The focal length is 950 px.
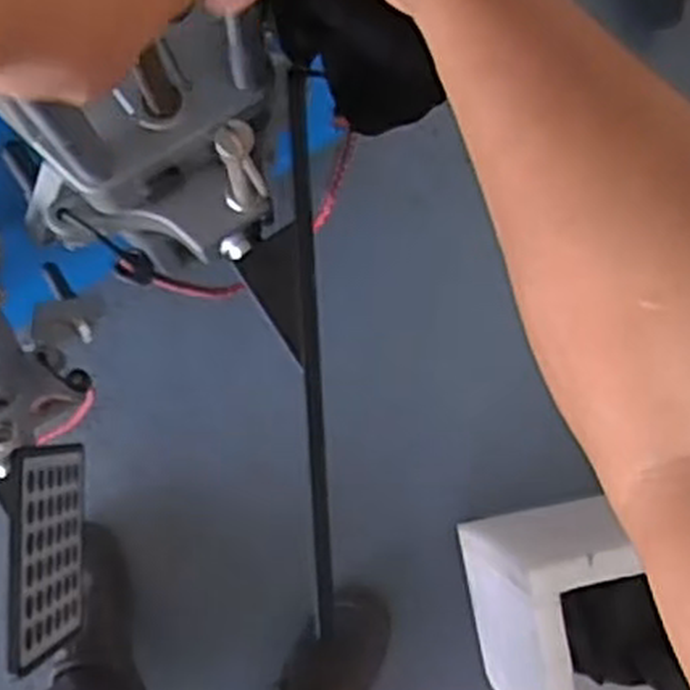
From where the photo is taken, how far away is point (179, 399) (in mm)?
1228

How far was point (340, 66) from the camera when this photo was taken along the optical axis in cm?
49.8

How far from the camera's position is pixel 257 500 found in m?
1.229

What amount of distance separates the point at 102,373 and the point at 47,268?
0.284m

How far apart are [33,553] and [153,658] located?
508mm

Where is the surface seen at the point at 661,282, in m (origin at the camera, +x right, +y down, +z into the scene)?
(0.088, -0.017, 0.263)

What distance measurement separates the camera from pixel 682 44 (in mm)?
1367

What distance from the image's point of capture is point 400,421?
1.302m

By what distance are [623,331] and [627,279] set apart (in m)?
0.015

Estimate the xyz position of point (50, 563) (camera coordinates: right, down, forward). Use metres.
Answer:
(-0.249, 0.186, 0.806)

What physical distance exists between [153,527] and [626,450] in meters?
1.049

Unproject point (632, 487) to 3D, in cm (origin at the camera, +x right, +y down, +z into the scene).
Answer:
(8.3, 4.1, 27.1)

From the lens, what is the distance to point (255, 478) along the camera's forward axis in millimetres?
1228

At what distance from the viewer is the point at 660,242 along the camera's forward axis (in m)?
0.267

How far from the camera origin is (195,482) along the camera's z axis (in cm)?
123.7

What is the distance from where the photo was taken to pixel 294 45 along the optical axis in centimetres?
43.7
